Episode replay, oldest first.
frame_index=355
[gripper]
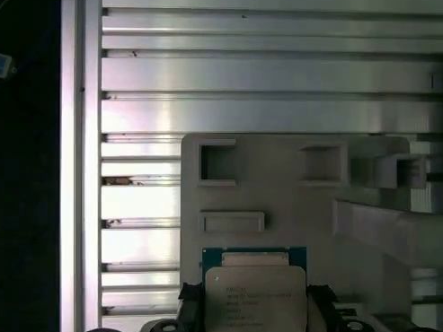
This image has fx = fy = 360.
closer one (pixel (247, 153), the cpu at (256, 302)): The cpu at (256, 302).
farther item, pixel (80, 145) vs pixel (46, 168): Pixel (46, 168).
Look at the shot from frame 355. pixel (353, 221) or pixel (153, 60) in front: Pixel (353, 221).
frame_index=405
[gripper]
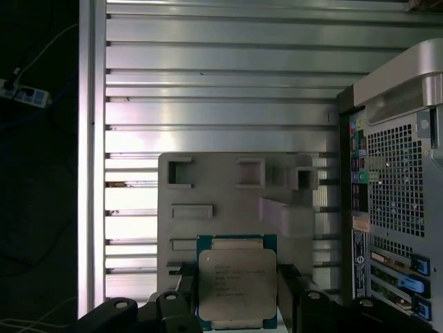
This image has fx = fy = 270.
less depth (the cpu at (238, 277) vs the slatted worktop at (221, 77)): The cpu.
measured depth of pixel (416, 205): 26 cm.
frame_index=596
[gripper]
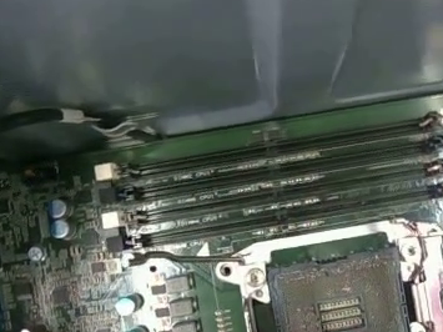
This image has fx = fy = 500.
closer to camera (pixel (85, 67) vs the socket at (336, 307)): Pixel (85, 67).
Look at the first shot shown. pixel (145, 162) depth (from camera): 33 cm.
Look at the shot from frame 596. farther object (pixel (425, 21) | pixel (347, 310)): Pixel (347, 310).
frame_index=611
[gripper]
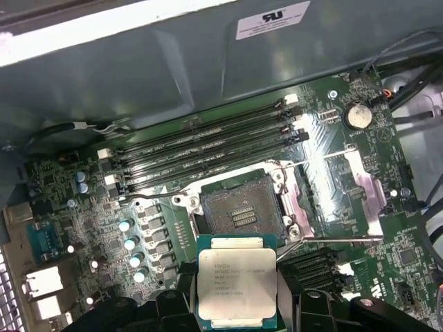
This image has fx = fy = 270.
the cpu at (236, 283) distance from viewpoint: 14 cm.
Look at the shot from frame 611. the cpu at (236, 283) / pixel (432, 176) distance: 21 cm.
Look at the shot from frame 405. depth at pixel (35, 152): 115 cm.
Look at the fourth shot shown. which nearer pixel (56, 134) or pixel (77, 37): Pixel (77, 37).
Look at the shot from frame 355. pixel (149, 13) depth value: 34 cm.
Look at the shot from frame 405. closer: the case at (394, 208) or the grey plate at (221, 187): The case.
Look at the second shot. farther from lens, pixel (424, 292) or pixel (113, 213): Pixel (113, 213).
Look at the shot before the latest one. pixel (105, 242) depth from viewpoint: 21 cm.
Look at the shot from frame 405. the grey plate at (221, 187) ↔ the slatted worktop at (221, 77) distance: 16 cm.
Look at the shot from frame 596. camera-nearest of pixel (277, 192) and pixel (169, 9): Pixel (169, 9).
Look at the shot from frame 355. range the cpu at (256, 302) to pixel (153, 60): 26 cm.
